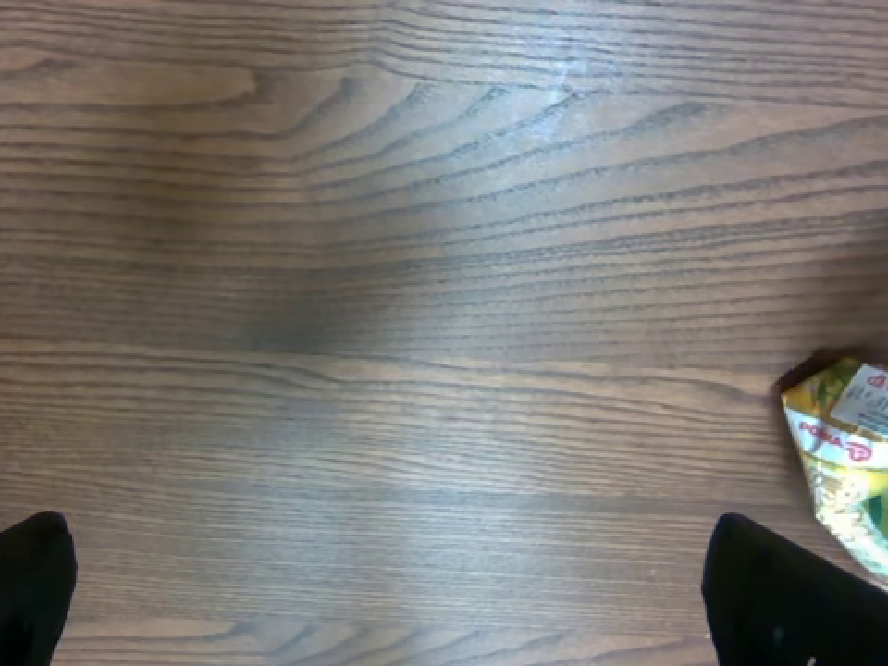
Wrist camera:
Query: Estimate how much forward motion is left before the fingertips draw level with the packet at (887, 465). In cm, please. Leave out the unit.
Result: 13.5
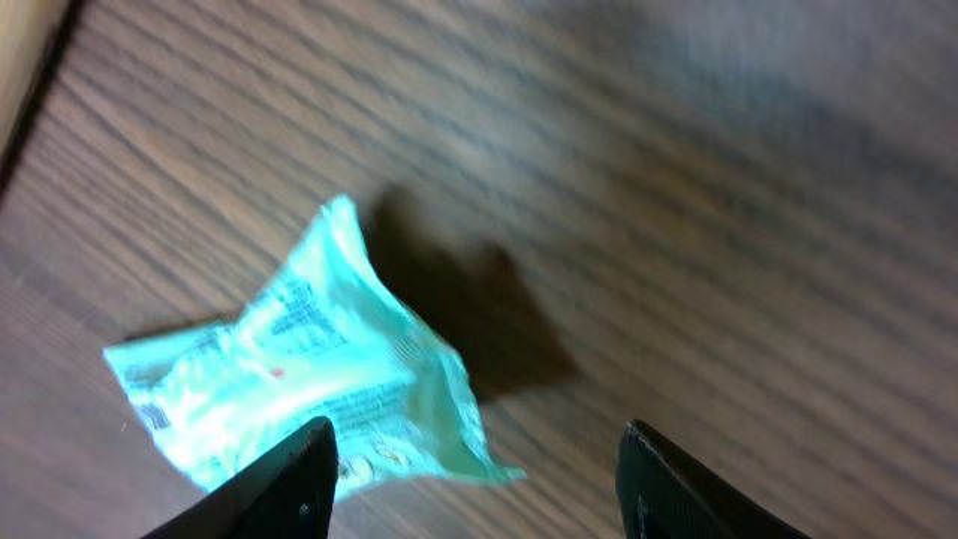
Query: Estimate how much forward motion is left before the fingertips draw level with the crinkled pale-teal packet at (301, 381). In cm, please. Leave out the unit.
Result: 3.5
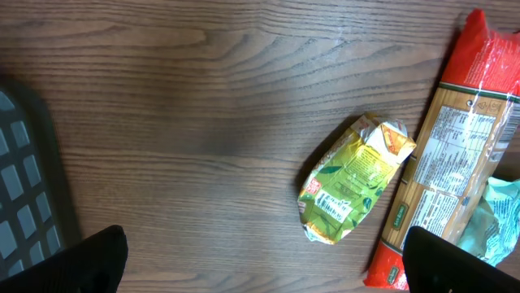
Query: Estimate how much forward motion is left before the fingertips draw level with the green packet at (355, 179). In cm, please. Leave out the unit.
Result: 13.8
